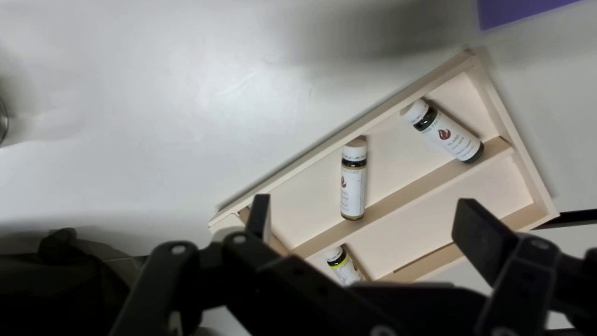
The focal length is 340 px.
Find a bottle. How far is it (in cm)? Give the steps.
Pixel: (432, 122)
Edges: (408, 105), (479, 157)
Span in pixels = √((479 − 408)² + (157 − 105)²) = 88 px
Real span ≈ 8.0 cm
Distance from the camera = focal length × real span ÷ span in pixels = 340 × 8.0 ÷ 88 = 30.9 cm
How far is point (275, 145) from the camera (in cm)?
33.2
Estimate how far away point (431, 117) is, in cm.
28.9
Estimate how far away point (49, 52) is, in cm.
30.3
